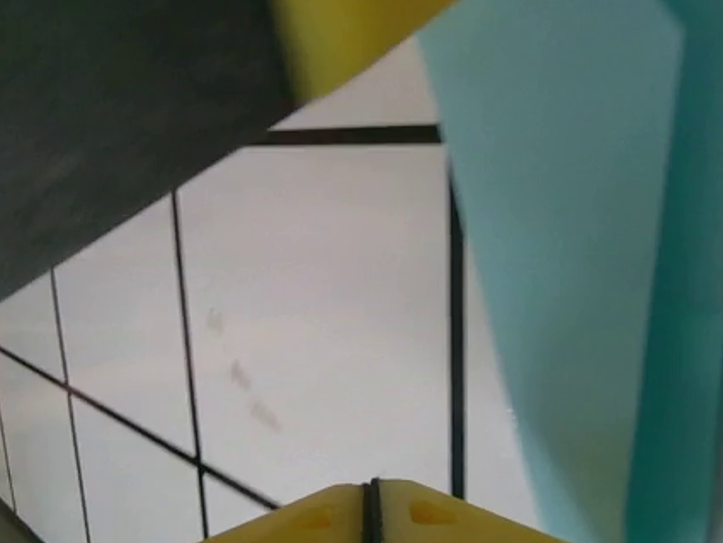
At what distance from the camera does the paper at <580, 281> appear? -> 11.1 cm.
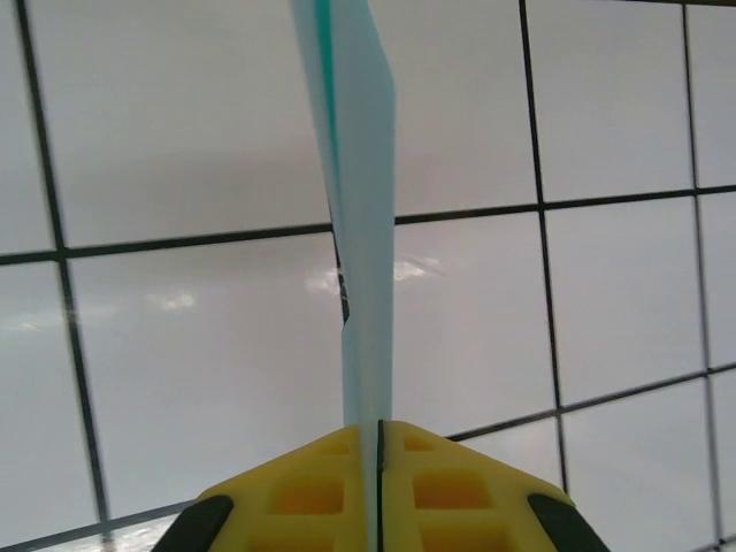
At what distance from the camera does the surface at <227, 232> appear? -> 17.5 cm.
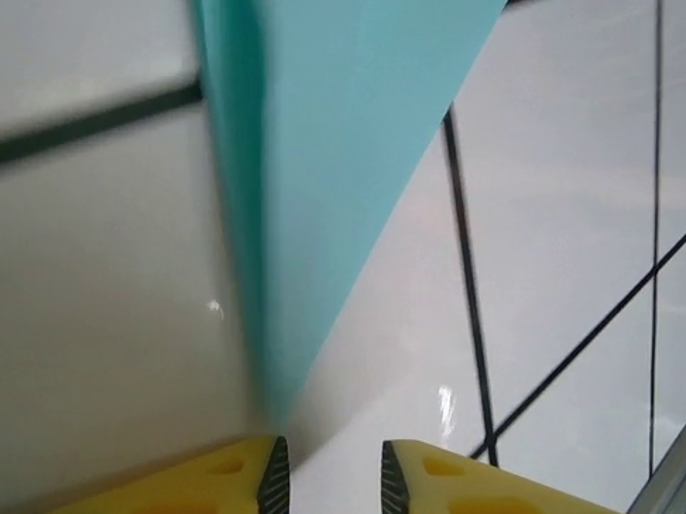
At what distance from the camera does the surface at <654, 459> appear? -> 23.7 cm.
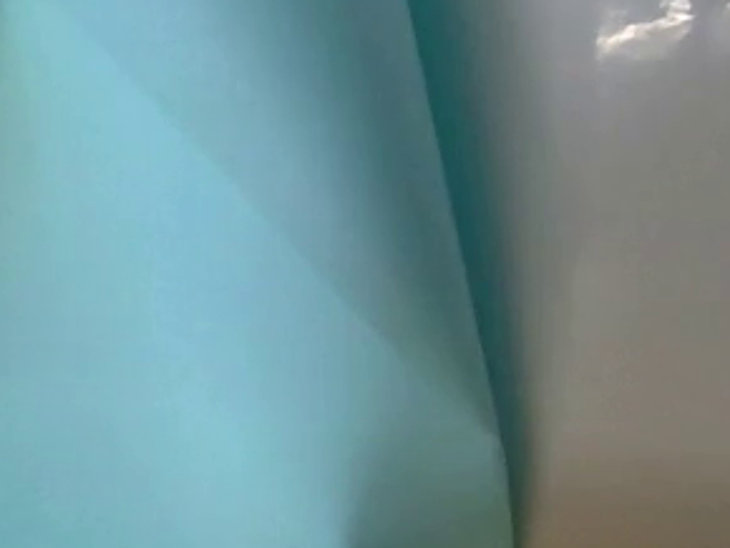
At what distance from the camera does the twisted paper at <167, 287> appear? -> 10.0 cm.
